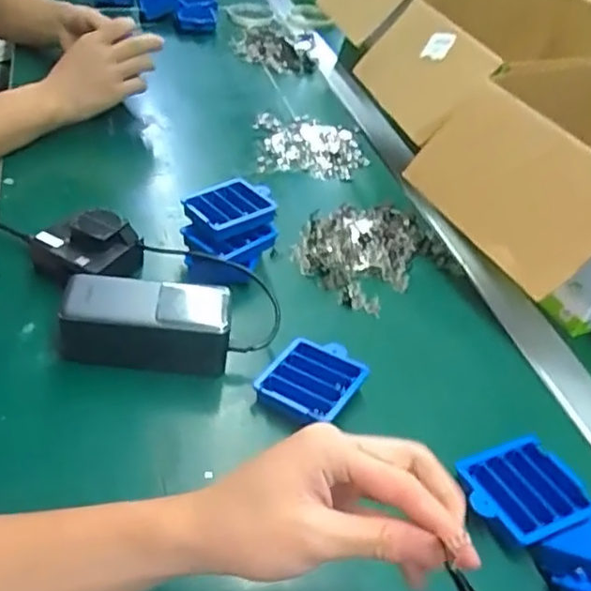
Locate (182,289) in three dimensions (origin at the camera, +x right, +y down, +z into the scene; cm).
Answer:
(-9.0, -0.4, 48.2)

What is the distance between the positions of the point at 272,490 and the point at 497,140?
451 mm

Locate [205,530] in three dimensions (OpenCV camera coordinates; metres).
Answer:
(-0.042, 0.110, 0.279)

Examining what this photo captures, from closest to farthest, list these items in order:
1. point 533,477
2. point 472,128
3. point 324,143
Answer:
point 533,477 → point 472,128 → point 324,143

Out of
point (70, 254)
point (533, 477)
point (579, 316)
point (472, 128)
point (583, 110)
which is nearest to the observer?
point (533, 477)

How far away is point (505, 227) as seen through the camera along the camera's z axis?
0.600 metres

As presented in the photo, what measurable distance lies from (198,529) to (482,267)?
0.421m

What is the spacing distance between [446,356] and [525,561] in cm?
19.7

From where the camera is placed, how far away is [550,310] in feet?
1.941

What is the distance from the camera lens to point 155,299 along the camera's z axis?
1.512 ft

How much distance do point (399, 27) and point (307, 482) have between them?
2.126 feet

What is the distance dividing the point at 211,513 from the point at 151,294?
0.224 metres

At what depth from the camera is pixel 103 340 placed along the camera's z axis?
453 mm

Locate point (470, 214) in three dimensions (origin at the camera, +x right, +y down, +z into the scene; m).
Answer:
(0.150, -0.068, 0.616)

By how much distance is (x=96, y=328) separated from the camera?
445 mm

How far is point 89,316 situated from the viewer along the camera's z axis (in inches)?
17.40

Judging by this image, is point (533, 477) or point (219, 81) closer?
point (533, 477)

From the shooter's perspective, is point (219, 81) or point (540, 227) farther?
point (219, 81)

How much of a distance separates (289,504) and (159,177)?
533 millimetres

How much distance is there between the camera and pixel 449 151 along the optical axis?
64.3 cm

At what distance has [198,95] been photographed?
88.6 centimetres

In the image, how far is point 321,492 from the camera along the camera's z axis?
286 mm
